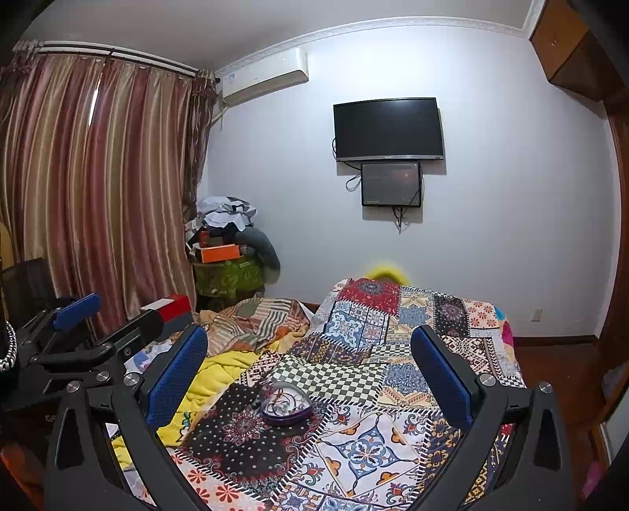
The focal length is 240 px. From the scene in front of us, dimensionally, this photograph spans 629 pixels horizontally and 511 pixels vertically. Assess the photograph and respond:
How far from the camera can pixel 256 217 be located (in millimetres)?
2024

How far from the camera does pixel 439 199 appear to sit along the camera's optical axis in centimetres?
137.5

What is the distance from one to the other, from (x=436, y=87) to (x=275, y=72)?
1.239 metres

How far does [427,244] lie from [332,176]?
32.16 inches

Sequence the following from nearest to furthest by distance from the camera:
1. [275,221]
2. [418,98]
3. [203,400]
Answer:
[203,400]
[418,98]
[275,221]

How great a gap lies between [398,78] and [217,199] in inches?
66.99

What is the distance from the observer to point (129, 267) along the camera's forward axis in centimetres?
145.6

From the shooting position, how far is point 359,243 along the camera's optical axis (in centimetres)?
169.2

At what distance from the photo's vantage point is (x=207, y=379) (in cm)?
56.3

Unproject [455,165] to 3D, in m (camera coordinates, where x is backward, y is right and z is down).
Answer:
(-1.273, 0.958, -0.612)

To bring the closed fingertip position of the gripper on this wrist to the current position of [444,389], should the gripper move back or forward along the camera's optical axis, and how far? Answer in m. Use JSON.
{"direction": "back", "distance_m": 0.048}

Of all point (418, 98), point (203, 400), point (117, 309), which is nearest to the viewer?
point (203, 400)

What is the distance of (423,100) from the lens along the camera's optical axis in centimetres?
119.8

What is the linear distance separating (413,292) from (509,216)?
1.002m

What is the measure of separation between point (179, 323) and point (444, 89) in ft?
7.324

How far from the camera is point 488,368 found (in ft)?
1.728

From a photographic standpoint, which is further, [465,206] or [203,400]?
[465,206]

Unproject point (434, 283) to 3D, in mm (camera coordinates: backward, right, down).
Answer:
(-1504, 879, 165)

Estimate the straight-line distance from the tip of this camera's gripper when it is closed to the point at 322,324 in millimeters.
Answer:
720

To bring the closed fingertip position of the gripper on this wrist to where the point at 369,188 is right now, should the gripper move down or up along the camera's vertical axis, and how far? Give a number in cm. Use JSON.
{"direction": "up", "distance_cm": 50.1}

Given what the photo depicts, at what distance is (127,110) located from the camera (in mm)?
1240

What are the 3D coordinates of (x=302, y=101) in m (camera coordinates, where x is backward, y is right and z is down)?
(-1.630, -0.039, -1.251)

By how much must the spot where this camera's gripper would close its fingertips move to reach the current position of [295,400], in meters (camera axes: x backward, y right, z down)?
(-0.301, -0.025, 0.246)

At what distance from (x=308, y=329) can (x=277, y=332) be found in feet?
0.823

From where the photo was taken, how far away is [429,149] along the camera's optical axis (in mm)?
1273

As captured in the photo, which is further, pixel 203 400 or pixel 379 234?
pixel 379 234

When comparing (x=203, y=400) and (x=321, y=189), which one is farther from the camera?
(x=321, y=189)
